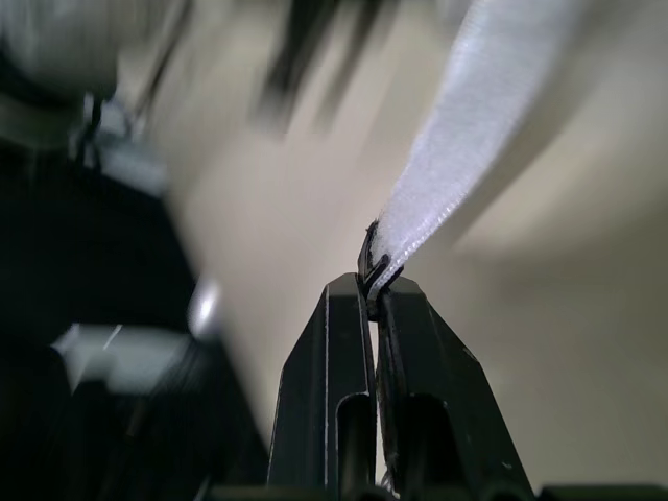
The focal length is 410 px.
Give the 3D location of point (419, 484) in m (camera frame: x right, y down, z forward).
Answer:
(0.013, 0.037, 0.064)

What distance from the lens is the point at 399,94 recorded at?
0.145 m

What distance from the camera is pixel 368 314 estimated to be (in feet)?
0.279

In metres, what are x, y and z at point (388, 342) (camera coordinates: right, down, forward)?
(0.009, 0.016, 0.074)

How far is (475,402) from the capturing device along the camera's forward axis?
2.49 inches

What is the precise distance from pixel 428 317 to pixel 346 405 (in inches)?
0.93

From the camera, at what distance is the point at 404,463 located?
6.6 cm

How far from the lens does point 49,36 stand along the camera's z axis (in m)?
0.203

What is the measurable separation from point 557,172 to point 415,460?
84 mm

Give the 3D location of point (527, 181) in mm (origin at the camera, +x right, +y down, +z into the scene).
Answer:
(53, -21, 112)

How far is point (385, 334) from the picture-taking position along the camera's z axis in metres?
0.076

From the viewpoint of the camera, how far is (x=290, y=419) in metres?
0.061

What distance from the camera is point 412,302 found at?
79 mm

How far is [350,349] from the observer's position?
69mm

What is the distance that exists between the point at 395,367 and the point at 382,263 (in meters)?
0.025
